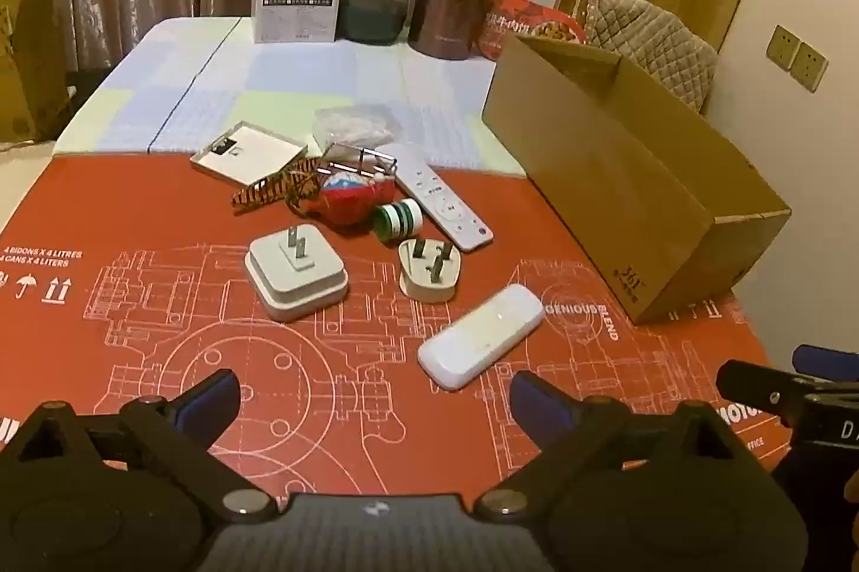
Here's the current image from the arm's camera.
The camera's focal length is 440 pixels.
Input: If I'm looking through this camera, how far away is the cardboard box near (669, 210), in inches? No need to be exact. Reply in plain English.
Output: The camera sees the cardboard box near (669, 210) at a depth of 12 in.
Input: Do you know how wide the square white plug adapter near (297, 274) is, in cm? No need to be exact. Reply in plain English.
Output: The square white plug adapter near (297, 274) has a width of 6 cm.
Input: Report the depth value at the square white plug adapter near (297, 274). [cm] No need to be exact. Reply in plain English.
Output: From where the picture was taken, the square white plug adapter near (297, 274) is about 30 cm away.
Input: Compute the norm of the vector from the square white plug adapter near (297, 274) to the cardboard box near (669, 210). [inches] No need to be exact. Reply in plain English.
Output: Measured point to point, the square white plug adapter near (297, 274) and the cardboard box near (669, 210) are 11 in apart.
